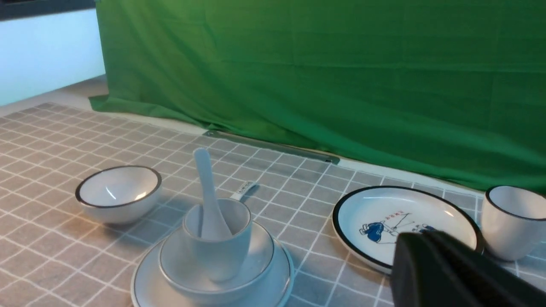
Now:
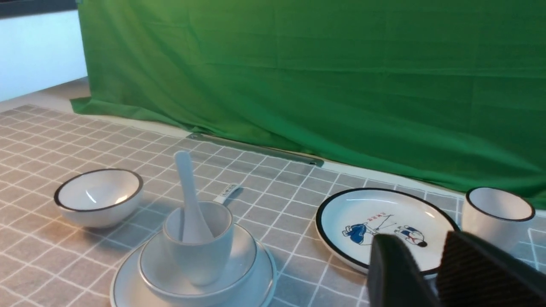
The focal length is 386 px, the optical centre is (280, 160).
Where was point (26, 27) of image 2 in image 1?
[45, 26]
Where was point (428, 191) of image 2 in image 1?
[446, 189]
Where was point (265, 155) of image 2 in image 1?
[281, 152]
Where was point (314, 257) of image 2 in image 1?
[331, 255]
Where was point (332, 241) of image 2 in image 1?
[349, 239]
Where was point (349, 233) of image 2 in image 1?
[366, 232]
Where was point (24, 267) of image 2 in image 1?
[47, 261]
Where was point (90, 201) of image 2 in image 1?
[110, 197]
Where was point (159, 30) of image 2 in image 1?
[176, 28]
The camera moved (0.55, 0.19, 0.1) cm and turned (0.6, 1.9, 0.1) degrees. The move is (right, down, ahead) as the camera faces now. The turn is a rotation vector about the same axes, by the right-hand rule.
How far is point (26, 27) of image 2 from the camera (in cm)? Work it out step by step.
In image 1: (45, 26)
Lens distortion: small
With the camera's turn undone = (45, 26) rotated by (-0.6, -1.9, -0.1) degrees = (28, 28)
Disparity in x = 28 - 26 = 2 px, too small to triangulate
Estimated depth ≈ 132.0 cm
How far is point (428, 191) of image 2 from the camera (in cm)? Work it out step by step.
In image 1: (446, 189)
Lens distortion: small
With the camera's turn undone = (446, 189) rotated by (-0.6, -1.9, -0.1) degrees = (431, 192)
Disparity in x = 431 - 428 = 3 px, too small to triangulate
Estimated depth ≈ 64.2 cm
